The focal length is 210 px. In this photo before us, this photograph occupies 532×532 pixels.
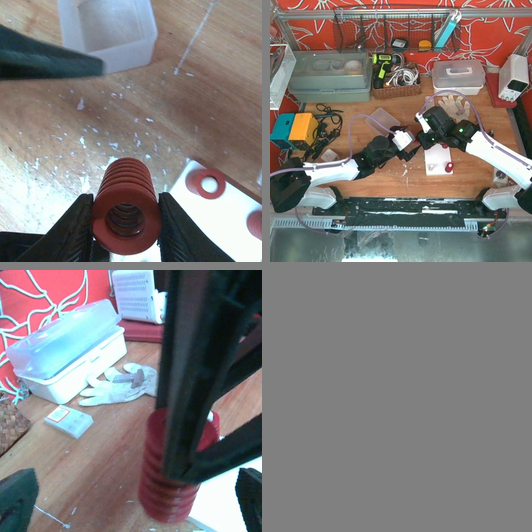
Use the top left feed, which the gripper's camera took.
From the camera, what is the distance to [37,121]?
305 millimetres

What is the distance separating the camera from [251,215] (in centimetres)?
23.8

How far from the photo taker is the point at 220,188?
0.203 m

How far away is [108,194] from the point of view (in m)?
0.086

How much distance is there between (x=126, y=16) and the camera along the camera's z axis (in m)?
0.322

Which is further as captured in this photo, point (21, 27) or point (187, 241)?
point (21, 27)

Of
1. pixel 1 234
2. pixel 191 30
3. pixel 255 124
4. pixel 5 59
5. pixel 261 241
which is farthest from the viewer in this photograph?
pixel 191 30

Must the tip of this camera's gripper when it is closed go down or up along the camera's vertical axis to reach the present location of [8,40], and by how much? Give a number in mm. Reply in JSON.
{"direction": "up", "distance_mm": 67}

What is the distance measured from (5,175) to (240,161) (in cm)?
32.0

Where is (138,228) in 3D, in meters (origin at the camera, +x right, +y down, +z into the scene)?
(0.003, 0.042, 0.092)

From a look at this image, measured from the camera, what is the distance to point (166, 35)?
31.0cm

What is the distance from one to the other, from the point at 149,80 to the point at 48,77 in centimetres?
20.6

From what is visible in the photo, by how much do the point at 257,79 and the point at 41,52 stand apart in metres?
0.292

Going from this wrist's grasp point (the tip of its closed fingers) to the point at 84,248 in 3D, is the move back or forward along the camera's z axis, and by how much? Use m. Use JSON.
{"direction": "back", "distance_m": 0.017}

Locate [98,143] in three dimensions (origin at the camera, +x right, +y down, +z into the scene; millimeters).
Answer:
(-45, 17, 291)

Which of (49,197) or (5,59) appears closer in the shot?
(5,59)

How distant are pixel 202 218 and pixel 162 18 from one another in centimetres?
28.1

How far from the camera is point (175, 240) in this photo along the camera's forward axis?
0.064m

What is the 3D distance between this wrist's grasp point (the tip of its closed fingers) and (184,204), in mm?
179

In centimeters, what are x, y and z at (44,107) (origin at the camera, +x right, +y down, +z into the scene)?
(-12.7, -3.4, 30.8)

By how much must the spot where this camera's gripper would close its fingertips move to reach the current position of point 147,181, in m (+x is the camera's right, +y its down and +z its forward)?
(0.010, -0.008, 0.007)

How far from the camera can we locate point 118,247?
87 mm

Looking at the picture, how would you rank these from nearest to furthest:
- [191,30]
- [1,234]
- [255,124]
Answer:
[1,234] → [255,124] → [191,30]

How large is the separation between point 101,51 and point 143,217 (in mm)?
197

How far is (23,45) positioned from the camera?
0.080 meters

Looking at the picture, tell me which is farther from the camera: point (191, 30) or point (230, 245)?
point (191, 30)

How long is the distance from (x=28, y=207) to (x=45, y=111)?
0.137m
